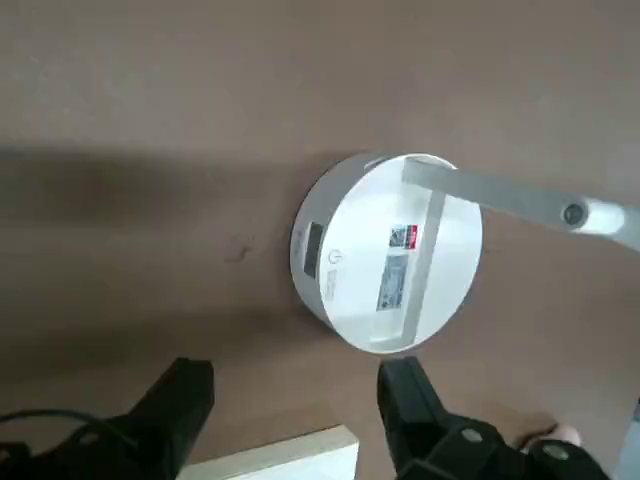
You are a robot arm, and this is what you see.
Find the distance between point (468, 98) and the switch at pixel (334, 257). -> 15.4 cm
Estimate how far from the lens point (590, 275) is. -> 39.2 cm
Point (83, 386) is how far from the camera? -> 18.7 cm
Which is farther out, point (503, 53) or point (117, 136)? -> point (503, 53)
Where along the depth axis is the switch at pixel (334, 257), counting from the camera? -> 19.5 cm
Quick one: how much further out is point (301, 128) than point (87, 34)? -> 5.3 cm
